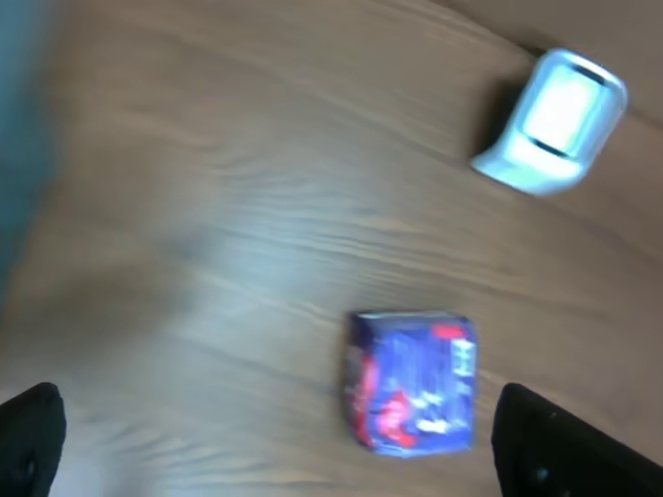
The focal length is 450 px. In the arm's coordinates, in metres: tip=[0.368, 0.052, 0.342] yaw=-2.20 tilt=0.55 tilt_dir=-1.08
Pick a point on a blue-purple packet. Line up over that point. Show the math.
Blue-purple packet: at (412, 381)
Going straight down, the gripper lands at: (177, 295)
Offset right in the picture ~ 0.217 m
Offset up in the picture ~ -0.079 m
Picture right, in the arm's axes = (cos(yaw), sin(yaw)) = (cos(-2.20), sin(-2.20)) = (-0.589, -0.808)
Picture up, in the arm's axes = (-sin(yaw), cos(yaw)) = (0.808, -0.589)
Move = offset right * picture right + offset up * picture up = 0.217 * (-0.589, -0.808) + (-0.079) * (0.808, -0.589) = (-0.192, -0.129) m
Target = tip + move = (0.368, 0.052) + (-0.192, -0.129) = (0.176, -0.077) m
Distance to move = sqrt((-0.192)**2 + (-0.129)**2) = 0.231 m
Lined up before the move (within 0.02 m)? 0.231 >= 0.02, so no
